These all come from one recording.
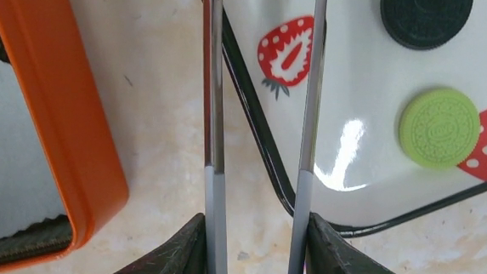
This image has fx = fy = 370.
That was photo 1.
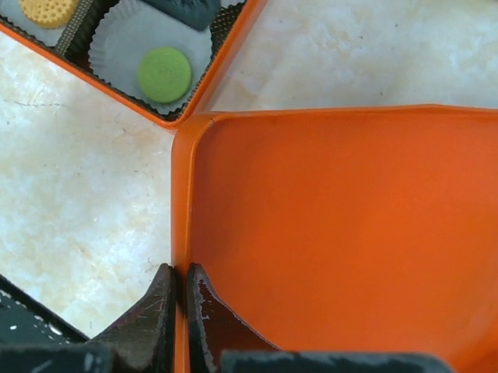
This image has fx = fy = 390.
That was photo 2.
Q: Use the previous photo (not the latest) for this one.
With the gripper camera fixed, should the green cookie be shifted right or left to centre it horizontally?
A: left
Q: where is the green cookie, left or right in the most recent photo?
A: left
